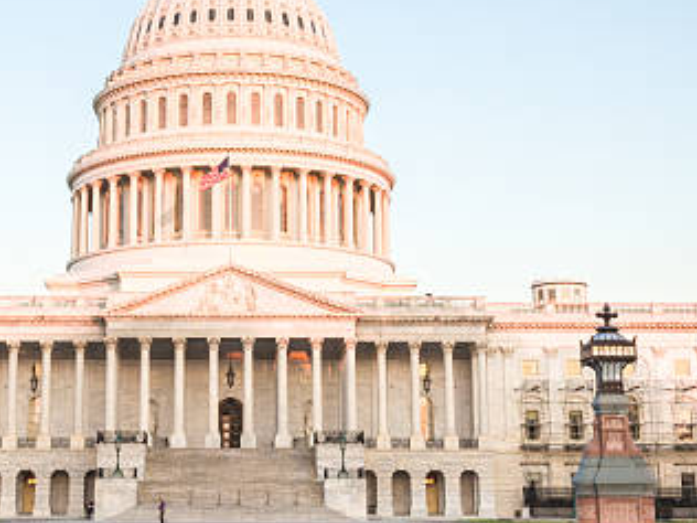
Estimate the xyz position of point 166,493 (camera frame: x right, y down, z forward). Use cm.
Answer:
(-1025, 1304, 7777)

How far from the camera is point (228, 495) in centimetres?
7827

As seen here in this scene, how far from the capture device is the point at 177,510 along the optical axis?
7499cm

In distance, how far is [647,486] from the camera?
122 ft

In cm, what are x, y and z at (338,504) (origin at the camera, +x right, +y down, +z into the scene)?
(-61, 1359, 7839)

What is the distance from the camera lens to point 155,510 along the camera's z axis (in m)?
74.9

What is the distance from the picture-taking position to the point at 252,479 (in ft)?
263

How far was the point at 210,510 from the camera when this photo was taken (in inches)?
2924

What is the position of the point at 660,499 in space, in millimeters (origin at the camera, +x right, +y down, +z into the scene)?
(16721, 12810, 76933)

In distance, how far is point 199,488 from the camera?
78923 mm

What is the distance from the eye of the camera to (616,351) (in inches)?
1623

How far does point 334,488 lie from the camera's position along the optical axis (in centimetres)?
7852
